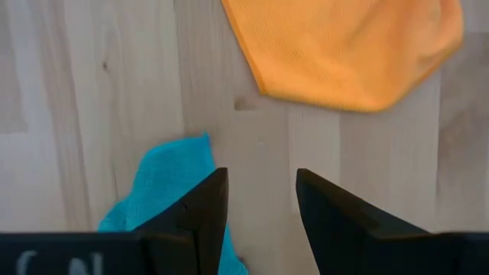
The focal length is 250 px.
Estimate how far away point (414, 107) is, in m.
0.223
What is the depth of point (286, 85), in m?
0.217
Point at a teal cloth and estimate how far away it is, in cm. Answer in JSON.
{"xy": [165, 187], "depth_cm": 21.2}
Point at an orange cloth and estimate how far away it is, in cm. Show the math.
Position in the image: (344, 46)
Opposite edges: (244, 56), (448, 56)
Span in the image = 448 − 244 = 204 px
Real span ≈ 18.0 cm
Depth = focal length × real span / span in the image = 250 × 18.0 / 204 = 22.1 cm
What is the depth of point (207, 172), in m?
0.222
